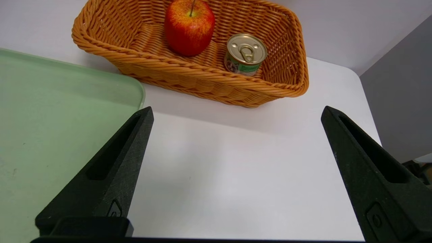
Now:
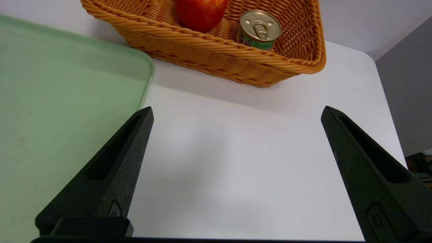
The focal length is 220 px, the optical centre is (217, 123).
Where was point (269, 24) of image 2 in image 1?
[255, 47]
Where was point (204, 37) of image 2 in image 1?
[190, 66]
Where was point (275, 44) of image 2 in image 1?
[262, 64]
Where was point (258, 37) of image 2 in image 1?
[244, 60]
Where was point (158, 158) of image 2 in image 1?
[149, 183]
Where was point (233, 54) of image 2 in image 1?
[219, 81]
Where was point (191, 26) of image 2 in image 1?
[179, 51]
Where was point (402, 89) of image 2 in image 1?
[388, 100]
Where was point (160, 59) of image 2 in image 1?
[150, 84]
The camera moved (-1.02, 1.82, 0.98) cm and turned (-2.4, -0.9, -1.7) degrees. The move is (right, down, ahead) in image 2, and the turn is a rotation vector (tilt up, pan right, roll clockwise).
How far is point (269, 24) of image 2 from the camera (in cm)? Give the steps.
In image 1: (255, 47)
Lens distortion: small
With the camera's turn undone = (255, 47) rotated by (2.4, 0.9, 1.7) degrees = (262, 38)
Parallax in y = 38 - 24 = 14 px
Pixels from centre = 38 - 123 = -85 px
Depth = (focal length * move down - pixels from centre * move ahead) / parallax = (220 * 1.82 - (-85) * 0.98) / 14 = (400.4 - (-83.3)) / 14 = 483.7 / 14 = 34.5 cm
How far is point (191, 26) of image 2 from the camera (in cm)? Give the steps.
In image 1: (179, 51)
Lens distortion: small
With the camera's turn undone = (179, 51) rotated by (2.4, 0.9, 1.7) degrees = (184, 40)
Parallax in y = 40 - 26 = 14 px
Pixels from centre = 40 - 123 = -83 px
Depth = (focal length * move down - pixels from centre * move ahead) / parallax = (220 * 1.82 - (-83) * 0.98) / 14 = (400.4 - (-81.34)) / 14 = 481.74 / 14 = 34.4 cm
